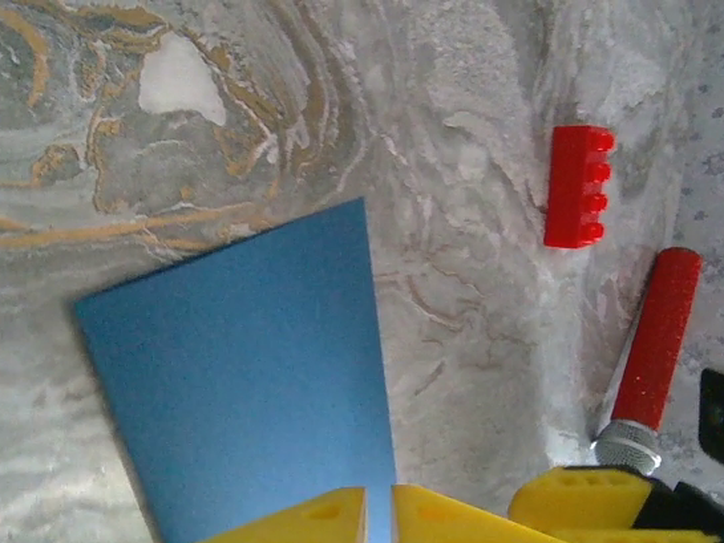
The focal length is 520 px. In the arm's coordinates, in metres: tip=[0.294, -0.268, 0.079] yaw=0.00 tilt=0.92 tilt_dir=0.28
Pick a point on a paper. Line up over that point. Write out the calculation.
Paper: at (243, 359)
Going straight down, the gripper lands at: (182, 424)
Gap right in the image ≈ 0.020 m
Gap up in the image ≈ 0.013 m
Image right, in the arm's axes = (cos(yaw), sin(yaw)) = (cos(0.00), sin(0.00)) = (1.000, 0.000)
Image up, in the arm's axes = (-sin(yaw), cos(yaw)) = (0.000, 1.000)
Move = gap right × image right + gap up × image up = 0.020 × (1.000, 0.000) + 0.013 × (0.000, 1.000) = (0.020, 0.013) m
Goal = tip + move = (0.294, -0.268) + (0.020, 0.013) = (0.314, -0.255) m
Length of the move = √(0.020² + 0.013²) = 0.024 m
Already lined up (within 0.02 m)? 0.024 ≥ 0.02, so no
